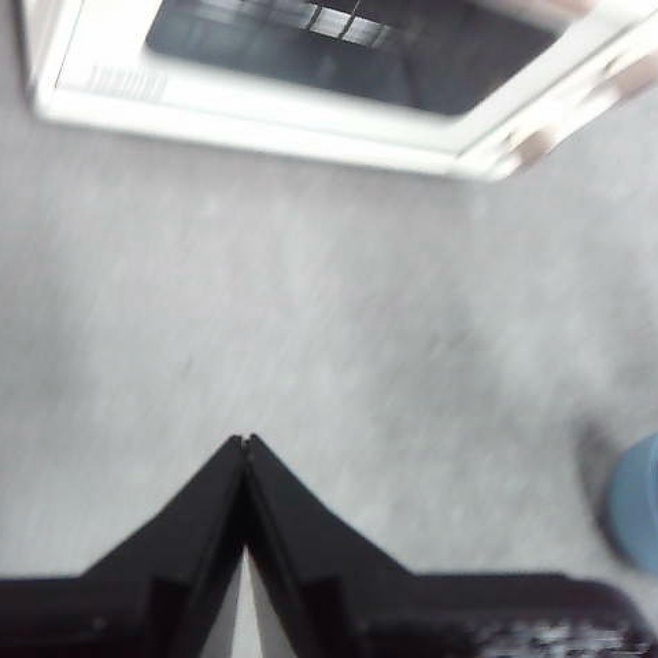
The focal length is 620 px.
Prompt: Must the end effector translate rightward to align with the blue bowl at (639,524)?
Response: Yes.

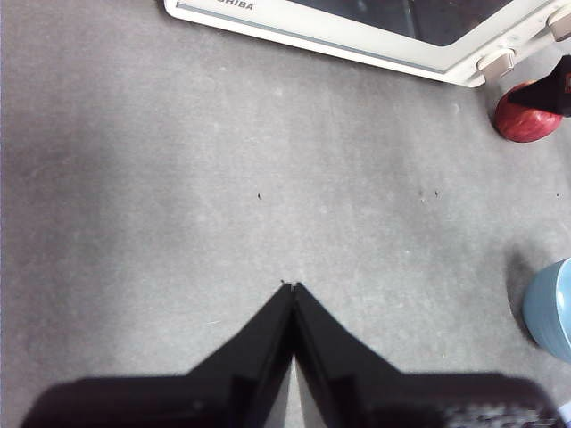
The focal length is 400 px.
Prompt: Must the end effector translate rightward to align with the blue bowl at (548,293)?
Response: Yes.

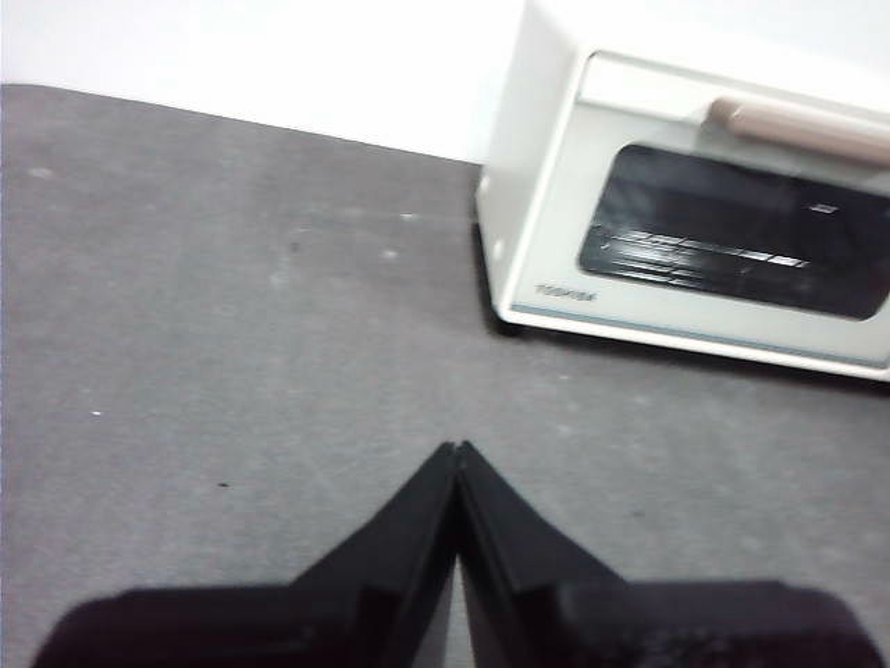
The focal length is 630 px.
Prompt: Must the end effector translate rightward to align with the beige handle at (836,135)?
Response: Yes.

